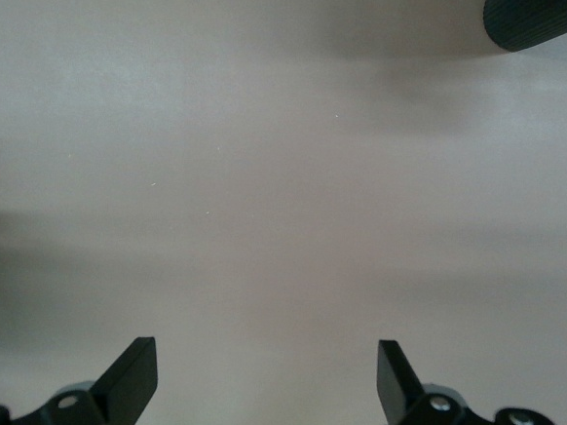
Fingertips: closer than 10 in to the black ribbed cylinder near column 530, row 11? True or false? False.
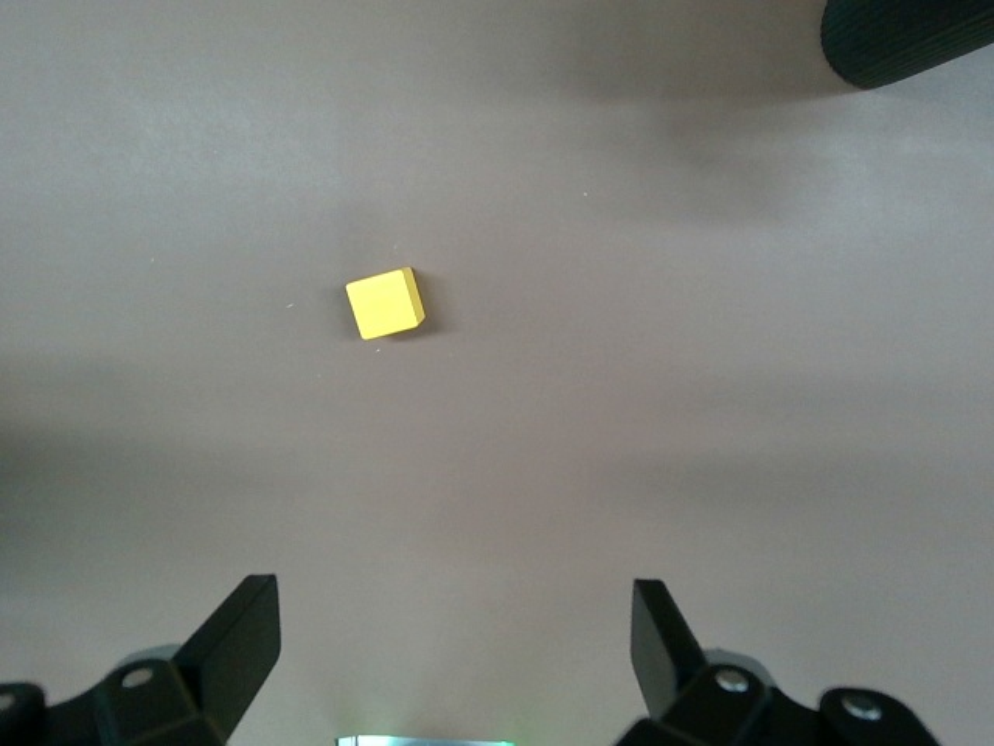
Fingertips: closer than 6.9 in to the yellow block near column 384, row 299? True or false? False.
